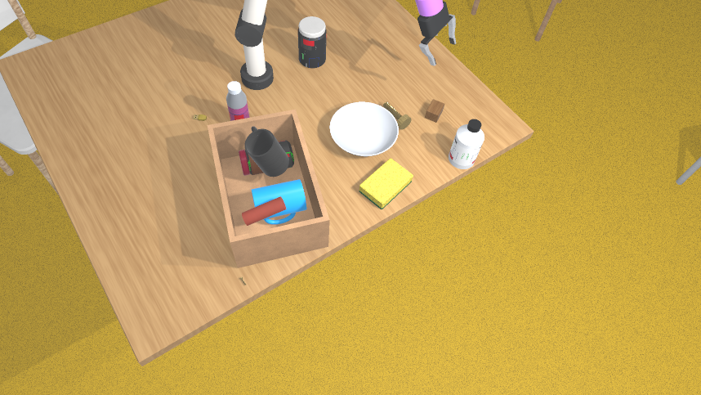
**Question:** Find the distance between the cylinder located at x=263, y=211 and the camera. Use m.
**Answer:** Around 1.08 meters

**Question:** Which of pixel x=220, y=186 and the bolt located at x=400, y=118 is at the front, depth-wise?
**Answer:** Pixel x=220, y=186

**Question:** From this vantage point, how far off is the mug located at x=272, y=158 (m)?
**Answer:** Around 1.13 meters

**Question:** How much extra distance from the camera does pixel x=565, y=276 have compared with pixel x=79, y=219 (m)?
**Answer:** Around 0.98 meters

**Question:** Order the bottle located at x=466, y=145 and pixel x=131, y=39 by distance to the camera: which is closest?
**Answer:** The bottle located at x=466, y=145

